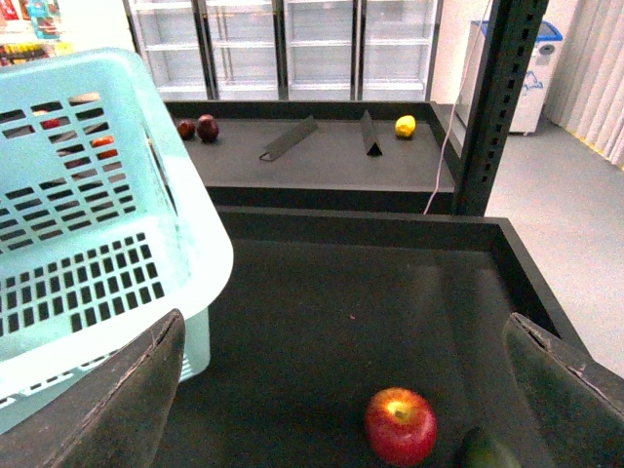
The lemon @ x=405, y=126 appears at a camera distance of 129.0cm.
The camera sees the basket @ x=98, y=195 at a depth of 42.0cm.
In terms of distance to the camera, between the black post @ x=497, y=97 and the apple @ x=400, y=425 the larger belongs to the black post.
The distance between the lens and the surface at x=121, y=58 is 33.0cm.
